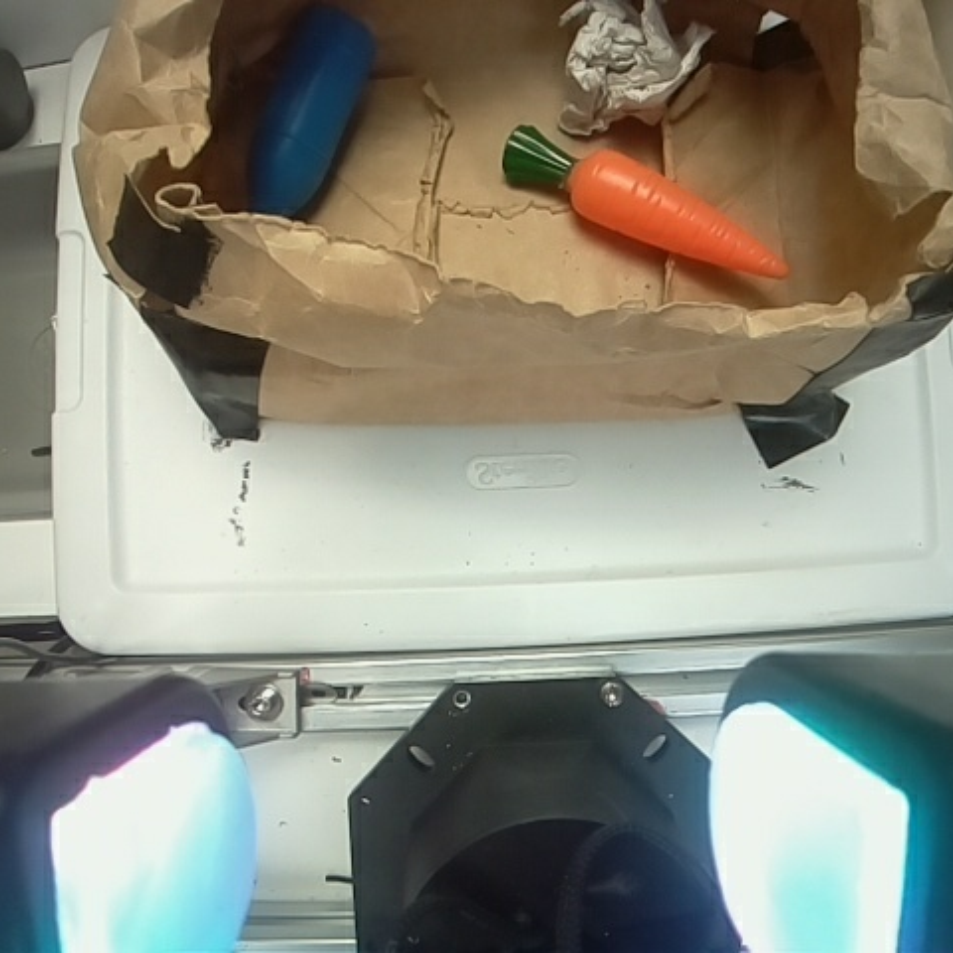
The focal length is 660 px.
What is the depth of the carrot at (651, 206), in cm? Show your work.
True size ≈ 12.5 cm
Opposite edges: (508, 145), (785, 264)
Apparent size = √((785 − 508)² + (264 − 145)²) = 301 px
Depth = focal length × true size ÷ apparent size = 660 × 12.5 ÷ 301 = 27.4 cm
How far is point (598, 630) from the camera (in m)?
0.276
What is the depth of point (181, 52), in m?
0.191
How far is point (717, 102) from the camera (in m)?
0.275
